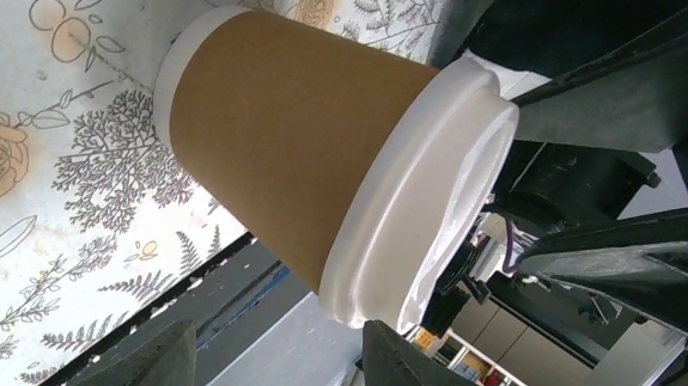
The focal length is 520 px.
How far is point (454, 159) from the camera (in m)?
0.127
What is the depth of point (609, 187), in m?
0.370
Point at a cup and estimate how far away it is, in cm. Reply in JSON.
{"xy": [344, 142], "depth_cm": 13.5}
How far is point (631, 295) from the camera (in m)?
0.167
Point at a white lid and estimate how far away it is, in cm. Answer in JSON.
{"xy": [436, 169], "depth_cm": 12.7}
